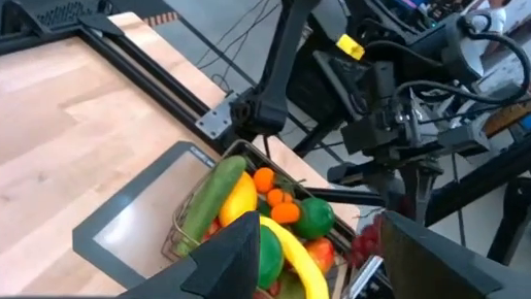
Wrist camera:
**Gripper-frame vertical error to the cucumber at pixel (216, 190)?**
down by 0.133 m

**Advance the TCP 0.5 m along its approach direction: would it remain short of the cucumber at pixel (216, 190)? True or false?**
false

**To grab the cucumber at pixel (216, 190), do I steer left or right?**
left

